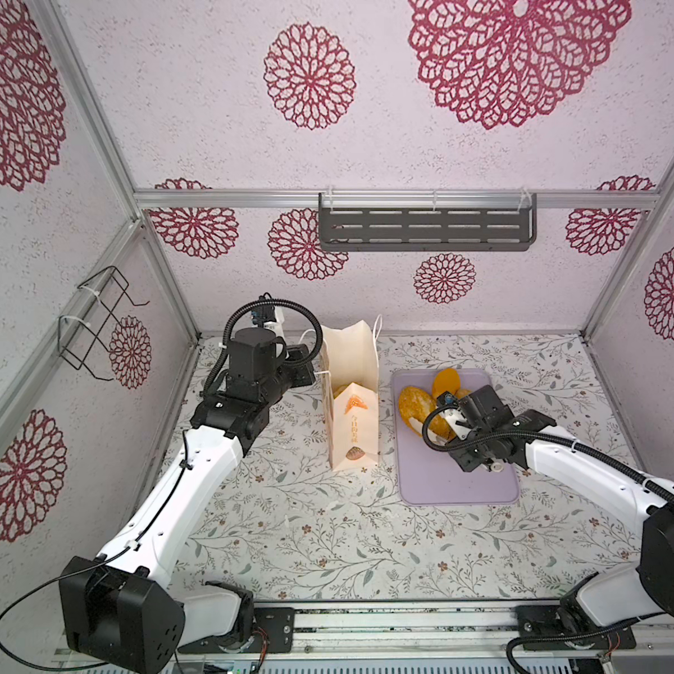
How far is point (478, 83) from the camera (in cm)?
78.8
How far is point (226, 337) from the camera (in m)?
0.562
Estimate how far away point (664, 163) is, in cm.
90.3
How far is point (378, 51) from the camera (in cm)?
75.0
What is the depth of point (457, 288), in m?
1.178
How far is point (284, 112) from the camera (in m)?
0.824
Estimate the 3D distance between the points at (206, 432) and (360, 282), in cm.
73.0
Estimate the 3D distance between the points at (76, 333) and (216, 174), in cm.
44.7
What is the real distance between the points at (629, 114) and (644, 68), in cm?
7.7
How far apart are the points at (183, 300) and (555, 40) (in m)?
1.032
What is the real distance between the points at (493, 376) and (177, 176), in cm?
90.6
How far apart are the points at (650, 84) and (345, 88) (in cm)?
57.9
